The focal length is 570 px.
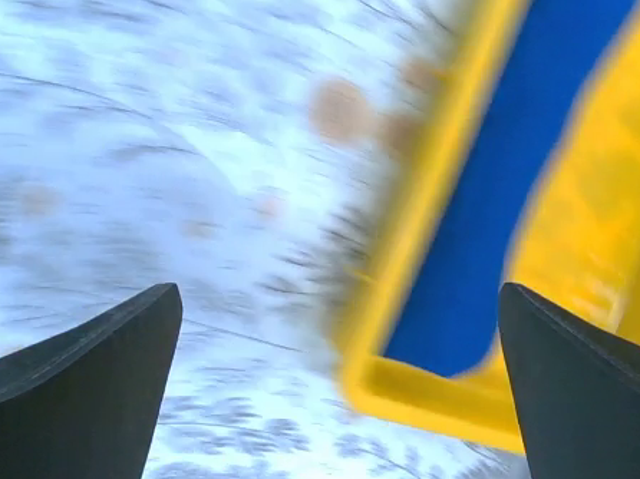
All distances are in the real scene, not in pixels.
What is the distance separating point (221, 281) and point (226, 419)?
82 mm

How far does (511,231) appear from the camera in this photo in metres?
0.369

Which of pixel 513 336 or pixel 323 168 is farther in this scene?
pixel 323 168

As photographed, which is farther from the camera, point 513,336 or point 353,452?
point 353,452

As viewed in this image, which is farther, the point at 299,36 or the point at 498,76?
the point at 498,76

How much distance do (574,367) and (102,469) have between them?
87 millimetres

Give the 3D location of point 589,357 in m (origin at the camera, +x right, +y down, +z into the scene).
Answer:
(0.045, 0.020, 0.093)

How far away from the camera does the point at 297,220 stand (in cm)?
32.6

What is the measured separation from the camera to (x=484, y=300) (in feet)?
1.199

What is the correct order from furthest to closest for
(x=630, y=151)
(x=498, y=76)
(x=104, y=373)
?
(x=630, y=151), (x=498, y=76), (x=104, y=373)

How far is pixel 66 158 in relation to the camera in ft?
0.916

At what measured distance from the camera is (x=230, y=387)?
12.91 inches

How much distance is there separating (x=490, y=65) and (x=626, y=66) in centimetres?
14.8

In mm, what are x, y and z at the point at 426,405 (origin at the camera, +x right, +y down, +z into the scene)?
(62, 95, 325)

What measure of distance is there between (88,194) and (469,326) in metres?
0.240

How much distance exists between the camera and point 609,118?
392 millimetres

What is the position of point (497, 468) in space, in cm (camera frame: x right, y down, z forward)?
(13.0, 16.8, 41.1)

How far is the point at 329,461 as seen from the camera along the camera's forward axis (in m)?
0.359

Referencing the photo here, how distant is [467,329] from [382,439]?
0.091 metres

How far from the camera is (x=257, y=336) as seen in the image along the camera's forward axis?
329mm

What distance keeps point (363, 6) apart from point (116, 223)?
0.596 ft

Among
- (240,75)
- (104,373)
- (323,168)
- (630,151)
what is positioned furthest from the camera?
(630,151)

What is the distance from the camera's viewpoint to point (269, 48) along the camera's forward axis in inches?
11.98
